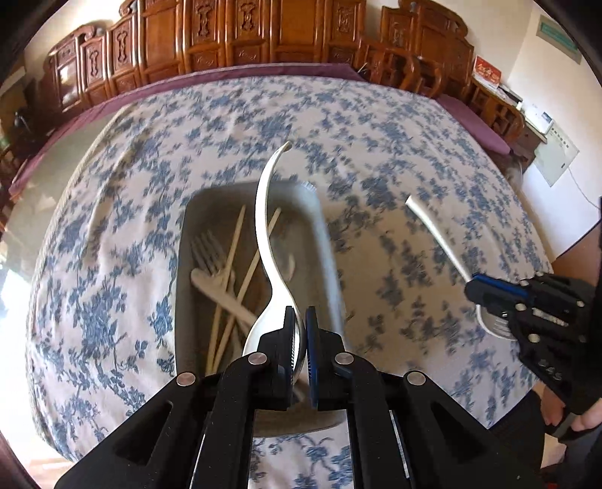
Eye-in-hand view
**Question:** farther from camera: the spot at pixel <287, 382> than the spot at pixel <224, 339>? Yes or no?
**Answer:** no

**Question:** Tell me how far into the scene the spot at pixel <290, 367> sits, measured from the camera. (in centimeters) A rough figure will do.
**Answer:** 8 centimetres

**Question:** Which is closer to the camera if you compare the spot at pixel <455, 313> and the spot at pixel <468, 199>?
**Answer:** the spot at pixel <455, 313>

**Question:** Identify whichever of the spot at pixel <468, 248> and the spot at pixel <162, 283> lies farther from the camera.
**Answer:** the spot at pixel <468, 248>

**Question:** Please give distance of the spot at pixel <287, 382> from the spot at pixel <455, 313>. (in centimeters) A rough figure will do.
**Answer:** 23 centimetres

